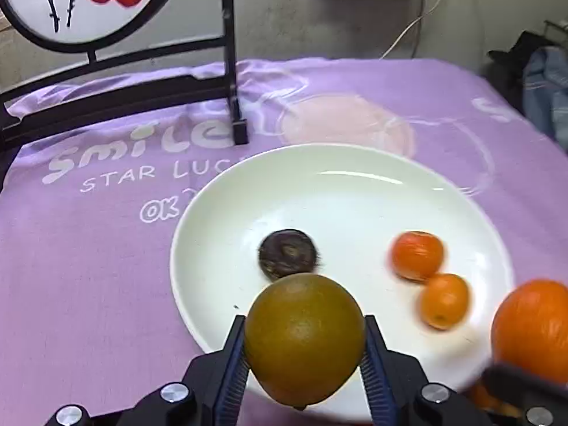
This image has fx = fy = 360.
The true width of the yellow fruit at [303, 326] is 4 cm.
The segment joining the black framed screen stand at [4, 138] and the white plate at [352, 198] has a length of 47 cm.
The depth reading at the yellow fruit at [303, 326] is 10 cm.
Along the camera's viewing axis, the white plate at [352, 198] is 32 cm out.
